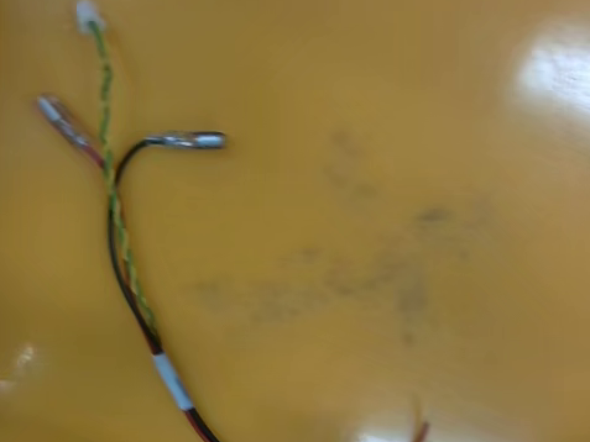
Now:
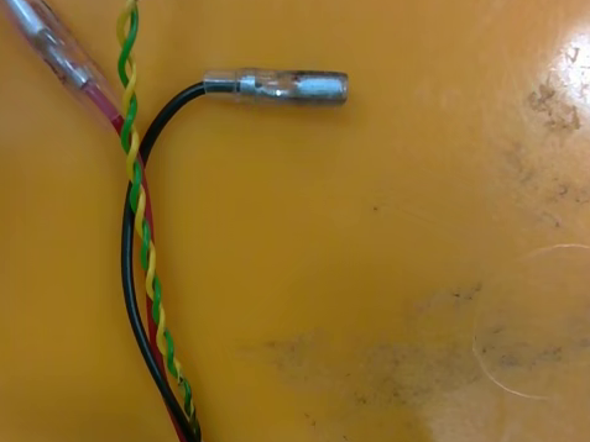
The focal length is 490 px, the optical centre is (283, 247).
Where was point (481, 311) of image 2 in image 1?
[322, 261]
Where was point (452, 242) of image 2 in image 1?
[299, 221]
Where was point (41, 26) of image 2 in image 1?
[58, 116]
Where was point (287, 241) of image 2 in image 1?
[203, 225]
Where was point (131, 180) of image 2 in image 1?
[110, 194]
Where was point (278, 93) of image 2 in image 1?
[187, 144]
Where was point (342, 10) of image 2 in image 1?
[220, 95]
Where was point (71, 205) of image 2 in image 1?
[78, 210]
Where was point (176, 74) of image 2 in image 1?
[132, 135]
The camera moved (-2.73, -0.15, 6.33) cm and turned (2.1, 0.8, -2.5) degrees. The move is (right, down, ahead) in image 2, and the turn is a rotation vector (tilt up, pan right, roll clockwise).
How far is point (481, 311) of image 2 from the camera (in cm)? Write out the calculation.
In image 1: (322, 261)
Lens distortion: small
Corrected for the turn = (322, 261) rotated by (-2.1, -0.8, 2.5) degrees = (314, 281)
Shift in x = 314 − 481 = -167 px
Pixels from centre = 314 − 283 = 31 px
Depth = (focal length × move right − pixels from centre × move ahead) / shift = (490 × (-2.73) − 31 × 6.33) / (-167) = (-1337.7 − 196.23) / (-167) = -1533.93 / (-167) = 9.2 cm
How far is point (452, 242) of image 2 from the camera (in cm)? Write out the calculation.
In image 1: (299, 221)
Lens distortion: small
Corrected for the turn = (299, 221) rotated by (-2.1, -0.8, 2.5) degrees = (293, 240)
Shift in x = 293 − 452 = -159 px
Pixels from centre = 293 − 283 = 10 px
Depth = (focal length × move right − pixels from centre × move ahead) / shift = (490 × (-2.73) − 10 × 6.33) / (-159) = (-1337.7 − 63.3) / (-159) = -1401 / (-159) = 8.8 cm
